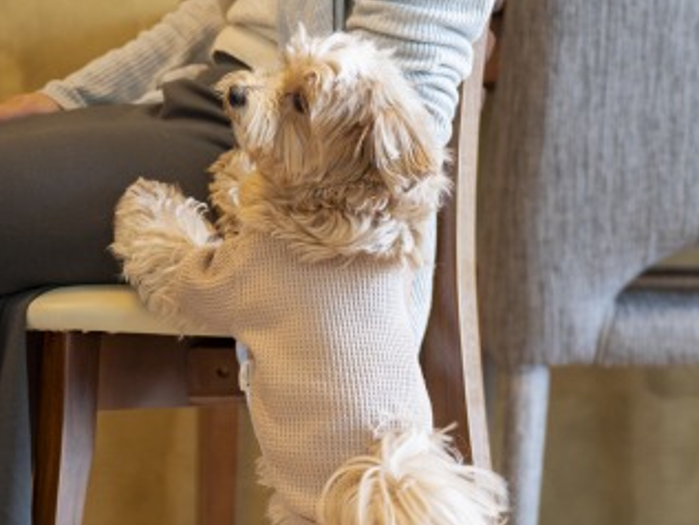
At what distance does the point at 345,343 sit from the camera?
1.55 meters

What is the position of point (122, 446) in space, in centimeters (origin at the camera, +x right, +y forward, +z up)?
(-35, 290, -29)

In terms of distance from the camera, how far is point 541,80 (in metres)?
2.25

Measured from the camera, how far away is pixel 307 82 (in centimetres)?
148

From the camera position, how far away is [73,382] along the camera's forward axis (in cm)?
177

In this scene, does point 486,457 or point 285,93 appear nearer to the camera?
point 285,93

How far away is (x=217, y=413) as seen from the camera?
253 cm

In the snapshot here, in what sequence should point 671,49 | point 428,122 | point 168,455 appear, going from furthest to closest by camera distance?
point 168,455
point 671,49
point 428,122

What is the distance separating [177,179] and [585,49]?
25.2 inches

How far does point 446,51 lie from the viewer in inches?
67.4

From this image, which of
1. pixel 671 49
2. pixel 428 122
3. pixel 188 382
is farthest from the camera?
pixel 671 49

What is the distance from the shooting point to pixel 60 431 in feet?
5.77

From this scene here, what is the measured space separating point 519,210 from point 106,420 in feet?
3.02

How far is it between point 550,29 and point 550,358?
1.31 feet

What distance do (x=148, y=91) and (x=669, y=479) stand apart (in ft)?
4.04

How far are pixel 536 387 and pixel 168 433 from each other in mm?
791

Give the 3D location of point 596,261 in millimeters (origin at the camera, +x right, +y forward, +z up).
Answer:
(302, 2271, 2)

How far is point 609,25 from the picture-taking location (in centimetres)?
224

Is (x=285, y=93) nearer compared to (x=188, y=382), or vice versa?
(x=285, y=93)

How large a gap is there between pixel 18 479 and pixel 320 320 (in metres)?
0.38

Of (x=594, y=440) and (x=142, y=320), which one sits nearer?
(x=142, y=320)

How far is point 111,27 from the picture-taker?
287 cm

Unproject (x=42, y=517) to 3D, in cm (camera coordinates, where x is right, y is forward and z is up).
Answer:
(-29, 177, -24)
